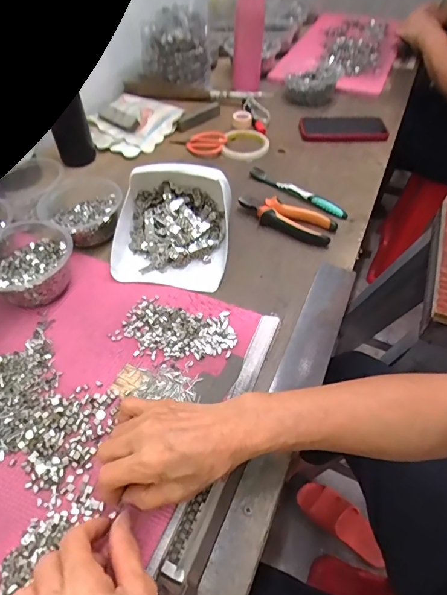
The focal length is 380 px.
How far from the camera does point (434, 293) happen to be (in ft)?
1.848

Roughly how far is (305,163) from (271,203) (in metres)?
0.181

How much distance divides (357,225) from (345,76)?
23.05 inches

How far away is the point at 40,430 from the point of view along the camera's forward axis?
369 mm

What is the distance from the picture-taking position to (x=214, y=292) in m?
0.503

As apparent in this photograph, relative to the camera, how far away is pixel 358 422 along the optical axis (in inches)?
12.49

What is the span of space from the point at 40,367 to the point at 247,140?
0.577 metres

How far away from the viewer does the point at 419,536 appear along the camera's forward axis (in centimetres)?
46.4

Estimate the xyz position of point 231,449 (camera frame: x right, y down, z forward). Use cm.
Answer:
(0.6, 11.9, 30.2)

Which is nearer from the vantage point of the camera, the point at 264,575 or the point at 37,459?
the point at 37,459

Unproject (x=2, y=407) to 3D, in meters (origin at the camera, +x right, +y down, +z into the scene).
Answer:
(-0.222, 0.110, 0.382)

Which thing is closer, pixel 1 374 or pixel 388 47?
pixel 1 374

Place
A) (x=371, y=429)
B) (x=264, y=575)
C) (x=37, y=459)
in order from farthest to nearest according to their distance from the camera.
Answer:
(x=264, y=575) → (x=37, y=459) → (x=371, y=429)

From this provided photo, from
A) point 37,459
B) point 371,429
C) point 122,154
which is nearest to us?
point 371,429

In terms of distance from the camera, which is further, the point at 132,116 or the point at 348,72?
the point at 348,72

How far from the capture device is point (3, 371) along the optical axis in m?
0.409

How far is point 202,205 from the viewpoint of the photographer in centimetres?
56.6

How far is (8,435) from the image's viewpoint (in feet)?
1.201

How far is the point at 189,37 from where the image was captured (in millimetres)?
793

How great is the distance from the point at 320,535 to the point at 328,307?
0.714 metres

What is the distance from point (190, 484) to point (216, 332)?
0.580ft

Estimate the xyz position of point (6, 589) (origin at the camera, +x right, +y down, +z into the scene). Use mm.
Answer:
(-166, 223, 291)

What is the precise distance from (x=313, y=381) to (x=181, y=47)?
0.756m
